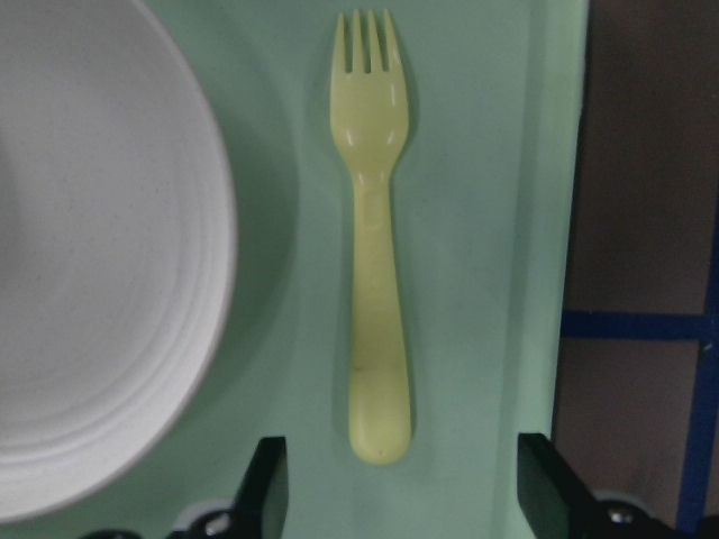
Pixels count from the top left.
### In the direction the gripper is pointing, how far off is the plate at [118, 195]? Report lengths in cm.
1.9 cm forward.

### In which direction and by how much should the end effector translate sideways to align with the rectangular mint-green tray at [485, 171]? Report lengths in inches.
1.1 in to the right, roughly.

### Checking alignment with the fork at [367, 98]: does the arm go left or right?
Going by the photo, left.

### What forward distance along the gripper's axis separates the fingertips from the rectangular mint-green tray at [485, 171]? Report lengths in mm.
23 mm along the approach axis.

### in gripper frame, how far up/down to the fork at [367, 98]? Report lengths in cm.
For the arm to point straight at the fork at [367, 98], its up/down shift in the end effector's frame is 11.2 cm up.

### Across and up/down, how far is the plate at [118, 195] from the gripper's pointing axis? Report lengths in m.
The gripper should go 0.092 m to the left and 0.081 m up.

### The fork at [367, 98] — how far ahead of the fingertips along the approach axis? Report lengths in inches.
0.8 in more.

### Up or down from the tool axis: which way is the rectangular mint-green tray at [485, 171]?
Go up.

